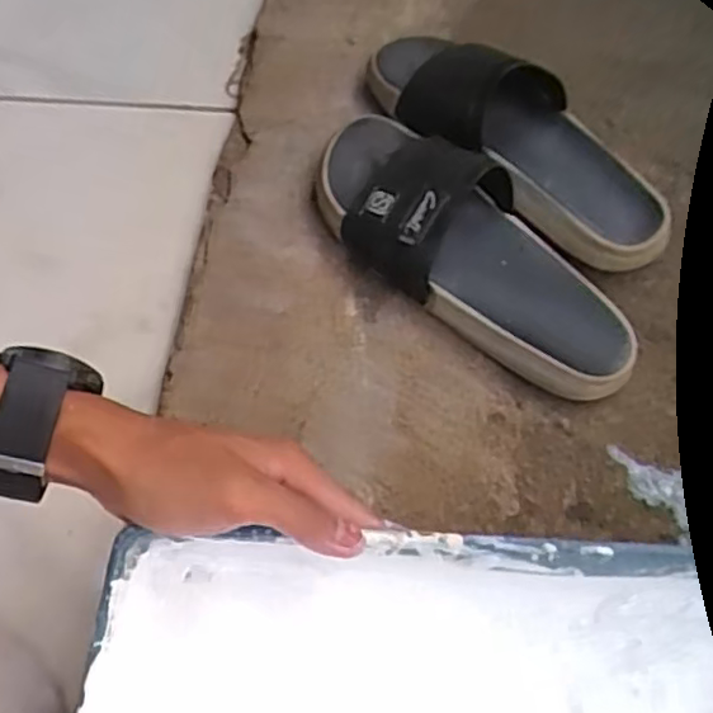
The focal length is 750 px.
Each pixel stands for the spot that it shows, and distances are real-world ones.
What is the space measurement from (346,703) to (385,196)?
31.1 cm

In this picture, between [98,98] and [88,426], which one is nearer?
[88,426]

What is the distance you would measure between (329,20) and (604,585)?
0.505 metres

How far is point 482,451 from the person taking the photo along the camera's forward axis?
1.527 ft

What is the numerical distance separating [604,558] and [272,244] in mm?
306

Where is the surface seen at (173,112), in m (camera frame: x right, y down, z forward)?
(-0.155, -0.207, 0.632)

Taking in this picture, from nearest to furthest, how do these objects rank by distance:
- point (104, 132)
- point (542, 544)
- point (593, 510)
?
1. point (542, 544)
2. point (593, 510)
3. point (104, 132)

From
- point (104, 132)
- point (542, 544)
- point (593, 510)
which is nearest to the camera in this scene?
point (542, 544)

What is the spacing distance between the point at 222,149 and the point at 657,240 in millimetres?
337

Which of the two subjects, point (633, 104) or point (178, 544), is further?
point (633, 104)

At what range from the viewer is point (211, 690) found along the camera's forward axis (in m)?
0.346

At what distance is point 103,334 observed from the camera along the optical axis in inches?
20.66

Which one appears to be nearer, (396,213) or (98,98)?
(396,213)

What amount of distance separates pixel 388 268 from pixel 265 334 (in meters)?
0.094

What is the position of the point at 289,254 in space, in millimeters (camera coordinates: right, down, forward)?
(-47, -72, 526)

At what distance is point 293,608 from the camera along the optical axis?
0.363 metres

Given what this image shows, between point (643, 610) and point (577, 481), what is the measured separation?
9.3cm

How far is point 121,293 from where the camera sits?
1.779ft

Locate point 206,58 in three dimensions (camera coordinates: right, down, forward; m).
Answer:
(-0.169, -0.334, 0.838)

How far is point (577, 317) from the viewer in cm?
48.8

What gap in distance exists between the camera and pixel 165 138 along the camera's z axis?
0.619 metres

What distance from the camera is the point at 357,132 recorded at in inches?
22.02

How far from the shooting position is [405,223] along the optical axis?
1.605 feet
